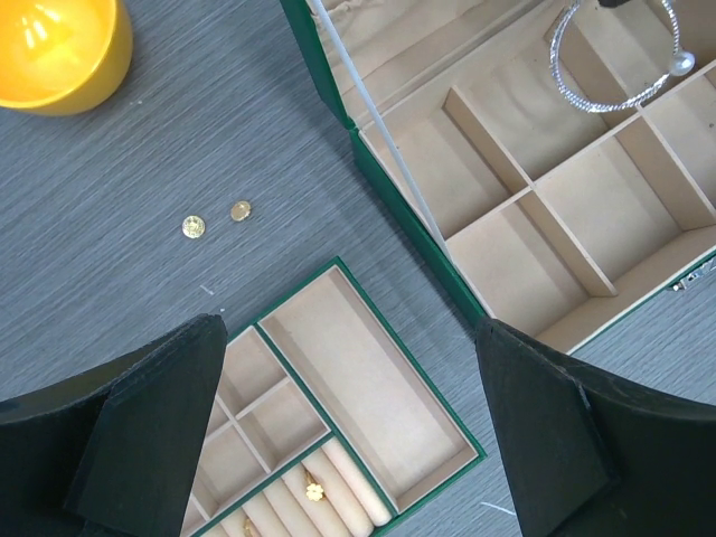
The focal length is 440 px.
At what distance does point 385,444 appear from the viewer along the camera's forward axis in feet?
0.94

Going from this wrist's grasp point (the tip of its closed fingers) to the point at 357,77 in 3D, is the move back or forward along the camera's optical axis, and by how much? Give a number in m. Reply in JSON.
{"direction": "forward", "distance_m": 0.032}

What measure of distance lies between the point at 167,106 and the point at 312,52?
15.5 cm

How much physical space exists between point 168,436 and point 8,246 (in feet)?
0.97

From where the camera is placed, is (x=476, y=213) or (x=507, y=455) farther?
(x=476, y=213)

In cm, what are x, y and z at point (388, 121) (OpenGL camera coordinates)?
(1.7, 8.6, -25.3)

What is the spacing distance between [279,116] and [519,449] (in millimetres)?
267

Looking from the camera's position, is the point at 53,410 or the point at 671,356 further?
the point at 671,356

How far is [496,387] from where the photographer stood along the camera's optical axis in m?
0.13

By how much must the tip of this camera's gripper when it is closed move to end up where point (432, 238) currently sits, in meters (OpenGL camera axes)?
(0.043, 0.036, -0.091)

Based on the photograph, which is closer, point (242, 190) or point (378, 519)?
point (378, 519)

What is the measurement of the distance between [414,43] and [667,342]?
0.818 ft

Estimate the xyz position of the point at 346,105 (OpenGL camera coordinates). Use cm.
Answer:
(-0.7, 9.2, -24.5)

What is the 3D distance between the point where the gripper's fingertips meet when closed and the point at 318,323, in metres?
0.15

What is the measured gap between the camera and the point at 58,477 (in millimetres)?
67

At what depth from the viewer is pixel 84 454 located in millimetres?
73

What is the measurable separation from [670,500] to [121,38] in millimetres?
331

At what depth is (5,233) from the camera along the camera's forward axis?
311 millimetres

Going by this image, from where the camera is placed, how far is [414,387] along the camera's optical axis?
0.29 meters

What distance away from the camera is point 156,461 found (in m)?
0.10

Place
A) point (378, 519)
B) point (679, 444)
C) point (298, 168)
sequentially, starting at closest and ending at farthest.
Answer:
point (679, 444) < point (378, 519) < point (298, 168)

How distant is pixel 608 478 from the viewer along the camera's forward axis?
72mm

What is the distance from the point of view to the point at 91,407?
7.5cm

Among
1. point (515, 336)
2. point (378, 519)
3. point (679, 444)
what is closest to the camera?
point (679, 444)

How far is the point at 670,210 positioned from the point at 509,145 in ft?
0.37

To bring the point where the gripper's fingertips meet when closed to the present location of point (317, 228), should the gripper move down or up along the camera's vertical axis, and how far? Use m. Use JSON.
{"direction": "up", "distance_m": 0.047}

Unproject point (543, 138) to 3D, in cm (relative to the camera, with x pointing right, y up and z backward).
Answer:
(12.3, 8.9, -29.3)
